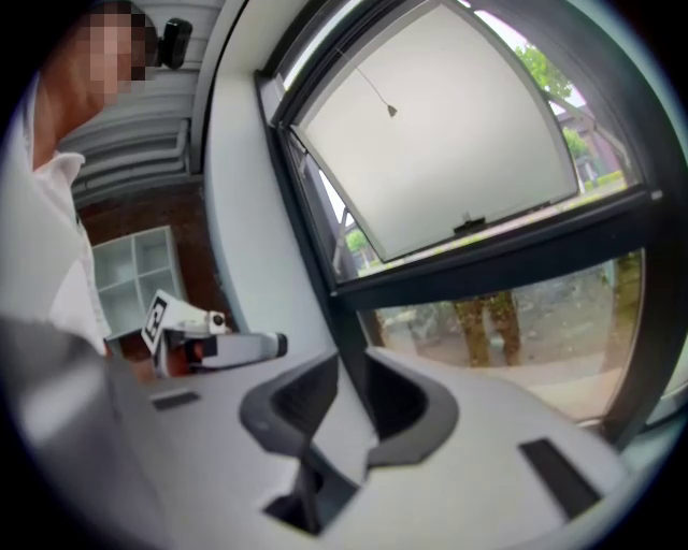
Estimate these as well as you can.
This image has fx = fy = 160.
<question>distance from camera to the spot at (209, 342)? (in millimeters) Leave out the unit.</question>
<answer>109</answer>
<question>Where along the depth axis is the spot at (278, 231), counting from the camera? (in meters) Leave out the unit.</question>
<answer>0.535</answer>
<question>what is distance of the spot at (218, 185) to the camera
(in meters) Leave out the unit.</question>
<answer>0.410</answer>
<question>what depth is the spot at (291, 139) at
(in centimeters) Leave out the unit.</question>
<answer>57.5</answer>
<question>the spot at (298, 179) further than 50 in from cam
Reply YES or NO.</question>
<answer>NO</answer>
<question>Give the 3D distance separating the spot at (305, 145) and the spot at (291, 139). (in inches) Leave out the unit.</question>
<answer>2.8</answer>
